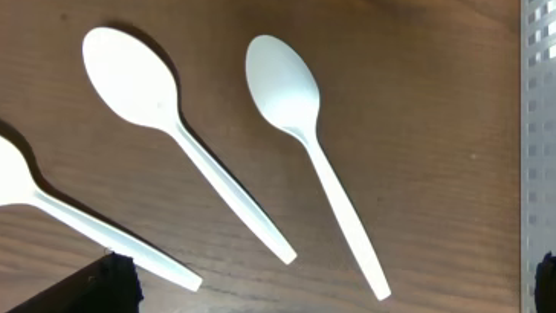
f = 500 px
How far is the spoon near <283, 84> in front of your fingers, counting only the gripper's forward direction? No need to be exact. 20 cm
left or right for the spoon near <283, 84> Left
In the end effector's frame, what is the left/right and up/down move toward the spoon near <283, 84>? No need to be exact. Left by 3 cm, down by 4 cm
